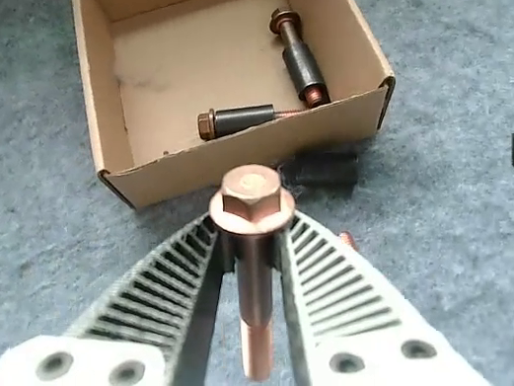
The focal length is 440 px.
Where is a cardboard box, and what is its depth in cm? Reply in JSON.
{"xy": [176, 40], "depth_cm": 30.9}
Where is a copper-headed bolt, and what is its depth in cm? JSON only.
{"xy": [253, 207], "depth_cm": 11.4}
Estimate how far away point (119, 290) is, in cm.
9.2
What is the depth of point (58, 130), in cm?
28.6
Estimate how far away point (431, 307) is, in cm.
21.5
